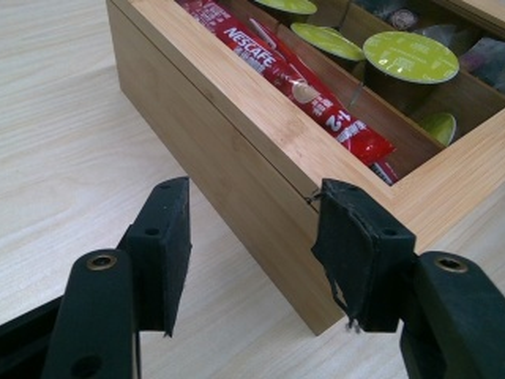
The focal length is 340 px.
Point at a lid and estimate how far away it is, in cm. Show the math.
Pixel: (403, 52)
Opposite edges: (365, 42), (456, 72)
Size in pixels = √((456 − 365)² + (72 − 42)²) = 96 px
Actual size ≈ 5.3 cm
Depth = focal length × actual size / size in pixels = 340 × 5.3 / 96 = 18.8 cm
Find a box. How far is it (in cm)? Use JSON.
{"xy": [256, 153], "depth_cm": 15.0}
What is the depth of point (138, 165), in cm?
23.2
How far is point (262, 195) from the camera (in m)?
0.161
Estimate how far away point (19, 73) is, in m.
0.276
